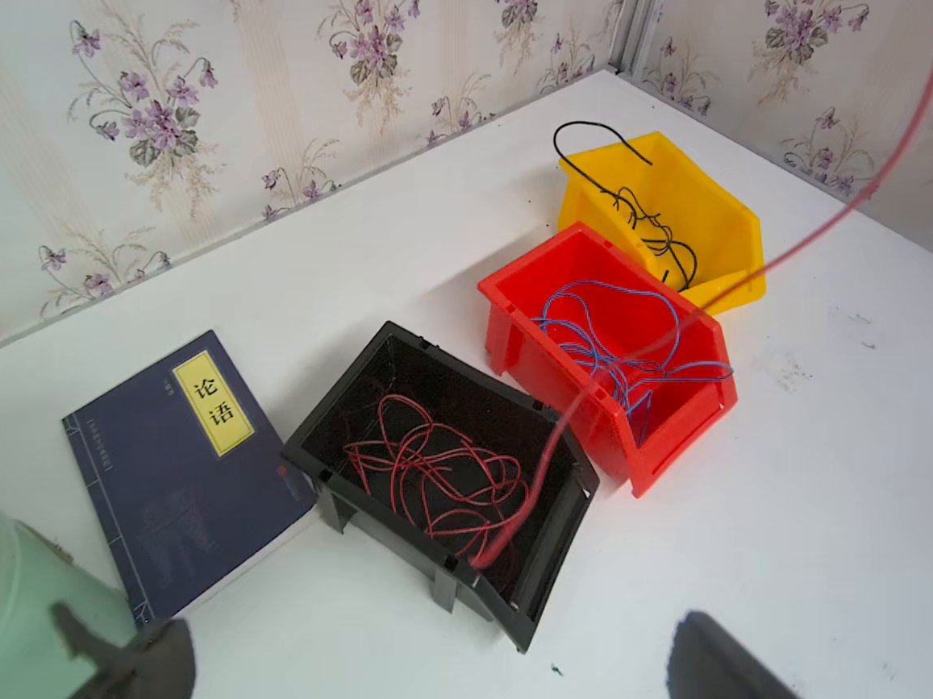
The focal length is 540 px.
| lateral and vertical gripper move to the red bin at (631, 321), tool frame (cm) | 16.9 to the right; 11.0 down |
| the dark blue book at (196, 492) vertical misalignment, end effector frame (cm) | 18.5 down |
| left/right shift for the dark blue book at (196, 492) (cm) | 16.9 to the left |
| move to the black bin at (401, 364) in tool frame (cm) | 2.3 to the left; 11.9 down; 29.7 forward |
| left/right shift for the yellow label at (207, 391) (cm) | 18.1 to the left |
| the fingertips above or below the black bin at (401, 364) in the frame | below |
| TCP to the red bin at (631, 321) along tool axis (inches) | 13.8 |
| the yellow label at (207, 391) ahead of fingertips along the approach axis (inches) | 12.2 |
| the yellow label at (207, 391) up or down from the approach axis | down |
